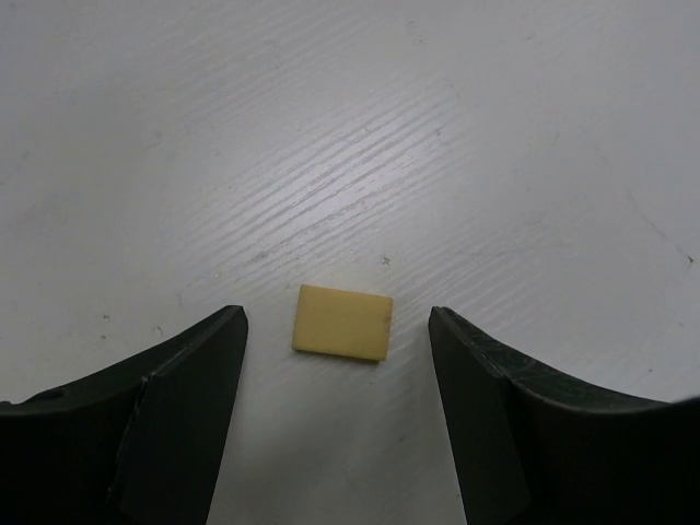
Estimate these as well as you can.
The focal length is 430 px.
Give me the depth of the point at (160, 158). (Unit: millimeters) 157 mm
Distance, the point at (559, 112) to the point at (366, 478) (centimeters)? 16.1 cm
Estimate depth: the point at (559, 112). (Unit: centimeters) 17.3 cm
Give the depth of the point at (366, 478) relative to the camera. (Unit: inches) 5.9 in
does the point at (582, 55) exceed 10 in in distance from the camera No
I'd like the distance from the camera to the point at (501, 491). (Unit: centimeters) 8.0 cm
